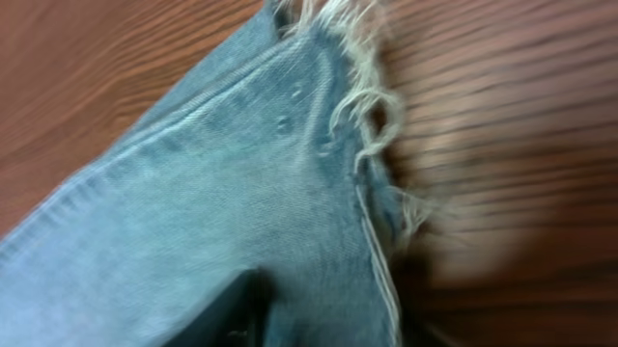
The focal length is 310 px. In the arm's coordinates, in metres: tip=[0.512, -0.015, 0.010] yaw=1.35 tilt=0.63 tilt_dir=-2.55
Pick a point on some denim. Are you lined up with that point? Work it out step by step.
Denim: pixel (228, 191)
Where the gripper would land if lowered vertically: (322, 275)
Error right in the image ≈ -0.042 m
Error up in the image ≈ 0.026 m
Image right, in the arm's axes = (cos(yaw), sin(yaw)) = (cos(1.35), sin(1.35)) = (0.219, 0.976)
Image up, in the arm's axes = (-sin(yaw), cos(yaw)) = (-0.976, 0.219)
Move = error right · image right + error up · image up = -0.042 · (0.219, 0.976) + 0.026 · (-0.976, 0.219) = (-0.035, -0.035) m
New position = tip + move = (0.512, -0.015) + (-0.035, -0.035) = (0.477, -0.050) m
Distance to move = √((-0.035)² + (-0.035)²) = 0.049 m
Lined up (within 0.02 m)? 0.049 ≥ 0.02, so no
